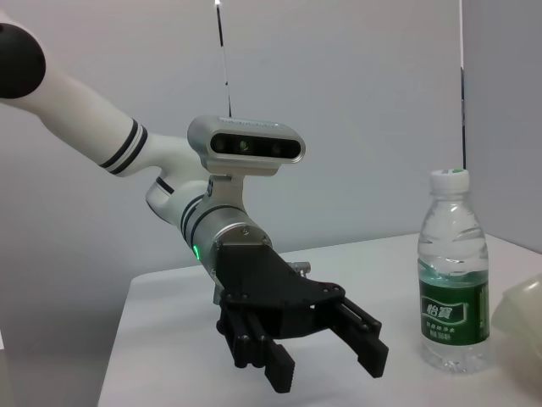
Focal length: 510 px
Estimate the camera's range to the bottle.
1: 195.6 cm 2: 93.0 cm 3: 44.2 cm 4: 21.0 cm
3
Give the true size of the bottle along its longest axis.
1: 29.8 cm 2: 18.1 cm
2
